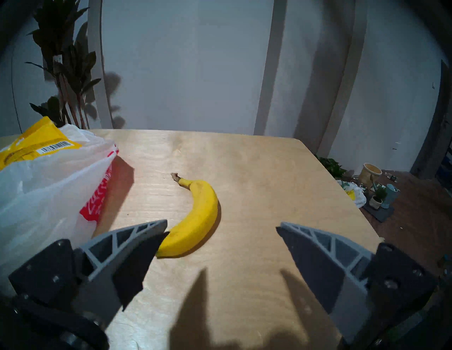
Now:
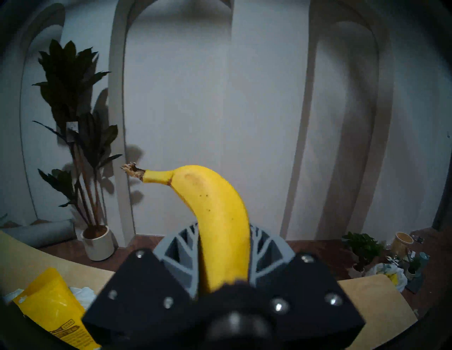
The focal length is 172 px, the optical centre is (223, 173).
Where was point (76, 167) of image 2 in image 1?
[62, 96]
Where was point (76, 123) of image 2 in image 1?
[60, 56]
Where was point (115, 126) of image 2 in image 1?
[93, 53]
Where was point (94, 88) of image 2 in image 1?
[75, 24]
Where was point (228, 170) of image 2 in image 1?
[200, 90]
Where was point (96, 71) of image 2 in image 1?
[78, 10]
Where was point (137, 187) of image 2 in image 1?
[119, 113]
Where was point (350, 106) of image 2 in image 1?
[324, 34]
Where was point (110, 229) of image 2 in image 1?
hidden
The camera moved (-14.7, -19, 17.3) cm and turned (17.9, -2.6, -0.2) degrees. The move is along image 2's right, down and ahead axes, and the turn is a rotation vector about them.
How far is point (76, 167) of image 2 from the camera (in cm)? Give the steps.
Same point in image 1: (62, 96)
Lens distortion: too large to triangulate
Depth by eye ≈ 103.8 cm
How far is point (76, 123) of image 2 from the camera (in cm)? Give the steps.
Same point in image 1: (60, 56)
Lens distortion: too large to triangulate
Depth by eye ≈ 94.1 cm
